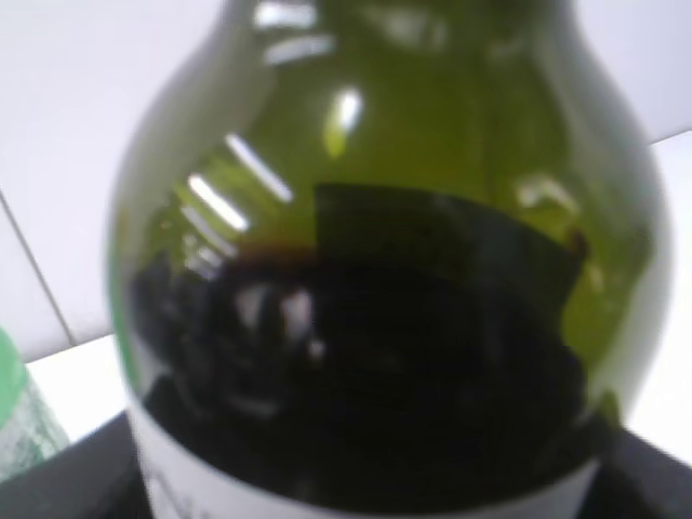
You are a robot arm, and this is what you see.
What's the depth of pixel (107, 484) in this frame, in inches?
It's about 2.7 in away.
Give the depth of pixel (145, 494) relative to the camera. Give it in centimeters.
7.5 cm.
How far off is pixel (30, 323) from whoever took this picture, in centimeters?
39.5 cm from the camera.
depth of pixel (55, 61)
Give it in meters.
About 0.323 m from the camera.
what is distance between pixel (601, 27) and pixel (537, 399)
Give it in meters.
It's about 0.531 m.
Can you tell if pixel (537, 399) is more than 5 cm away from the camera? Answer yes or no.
yes
